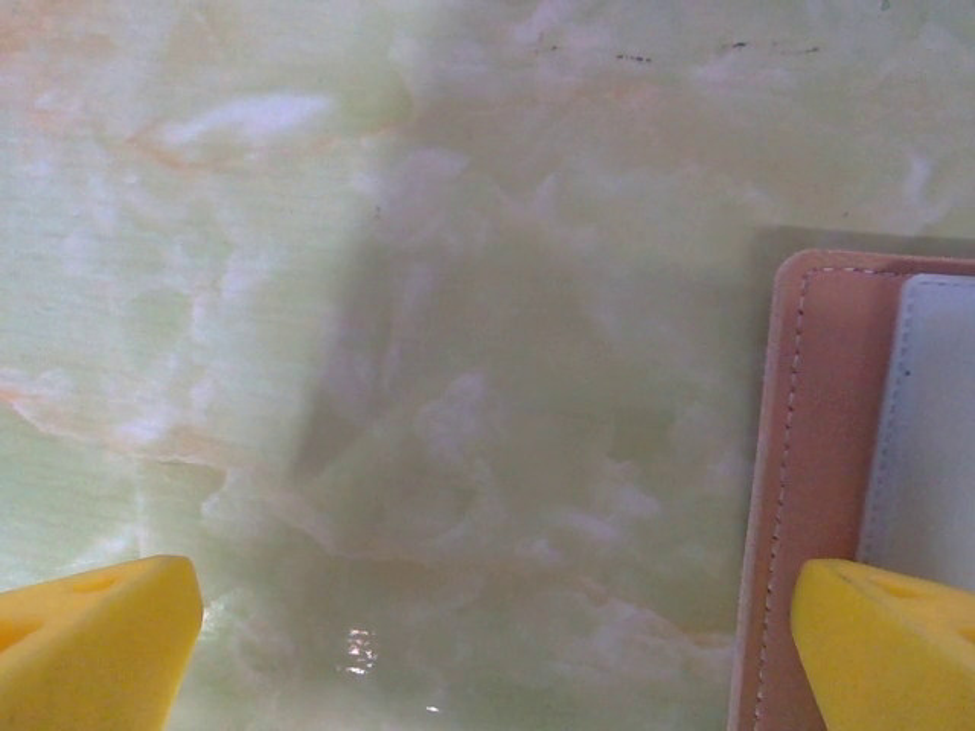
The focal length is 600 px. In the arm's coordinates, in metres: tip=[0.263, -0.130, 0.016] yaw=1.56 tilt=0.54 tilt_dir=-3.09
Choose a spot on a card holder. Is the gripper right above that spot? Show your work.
Card holder: at (919, 510)
Spot straight below the gripper: (495, 543)
Offset right in the picture ≈ 0.064 m
Offset up in the picture ≈ 0.008 m
Picture right, in the arm's axes = (cos(yaw), sin(yaw)) = (cos(1.56), sin(1.56)) = (0.011, 1.000)
Picture up, in the arm's axes = (-sin(yaw), cos(yaw)) = (-1.000, 0.011)
Move = offset right × picture right + offset up × picture up = 0.064 × (0.011, 1.000) + 0.008 × (-1.000, 0.011) = (-0.007, 0.064) m
Goal = tip + move = (0.263, -0.130) + (-0.007, 0.064) = (0.256, -0.066) m
Length of the move = √((-0.007)² + 0.064²) = 0.064 m
Lined up (within 0.02 m)? 0.064 ≥ 0.02, so no
